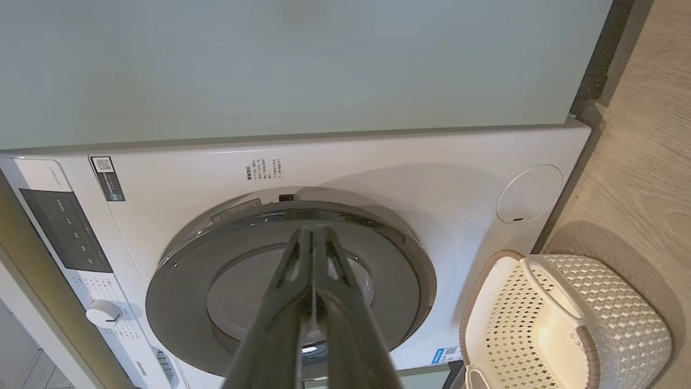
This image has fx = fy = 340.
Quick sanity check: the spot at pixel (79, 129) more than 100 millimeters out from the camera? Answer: Yes.
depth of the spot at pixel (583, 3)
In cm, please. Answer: 39.0 centimeters.
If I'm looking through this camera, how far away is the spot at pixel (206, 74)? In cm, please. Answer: 34.6 centimeters.
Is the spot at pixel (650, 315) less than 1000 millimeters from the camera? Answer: Yes.
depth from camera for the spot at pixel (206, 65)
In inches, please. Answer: 13.4 inches.
